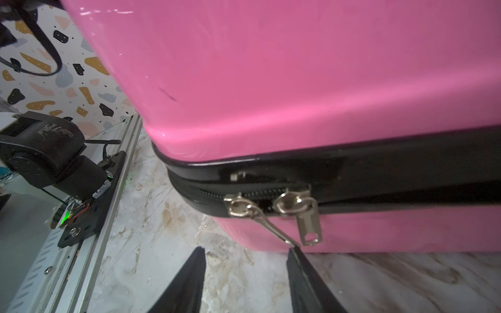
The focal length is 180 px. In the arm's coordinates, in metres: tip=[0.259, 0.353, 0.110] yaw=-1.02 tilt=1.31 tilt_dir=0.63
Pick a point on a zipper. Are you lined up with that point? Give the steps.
Zipper: at (379, 176)
Going straight down, the gripper lands at: (279, 297)
Offset right in the picture ≈ 0.062 m
Offset up in the picture ≈ 0.005 m
Picture right, in the arm's axes = (cos(yaw), sin(yaw)) = (cos(-1.02), sin(-1.02)) = (0.523, -0.852)
Picture up, in the arm's axes = (-sin(yaw), cos(yaw)) = (0.852, 0.523)
Move = offset right × picture right + offset up × picture up = 0.062 × (0.523, -0.852) + 0.005 × (0.852, 0.523) = (0.037, -0.050) m
Goal = tip + move = (0.259, 0.353) + (0.037, -0.050) = (0.296, 0.303) m
Distance to move = √(0.037² + (-0.050)²) = 0.062 m
Lined up (within 0.02 m)? 0.062 ≥ 0.02, so no
